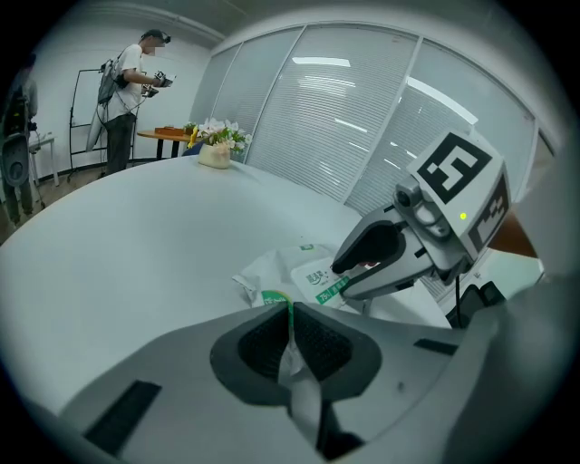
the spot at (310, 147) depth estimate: 39.6 inches
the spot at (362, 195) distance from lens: 35.7 inches
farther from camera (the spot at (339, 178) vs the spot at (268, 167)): the spot at (268, 167)
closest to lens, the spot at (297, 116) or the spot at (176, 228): the spot at (176, 228)
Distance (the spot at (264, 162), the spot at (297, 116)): 21.3 inches
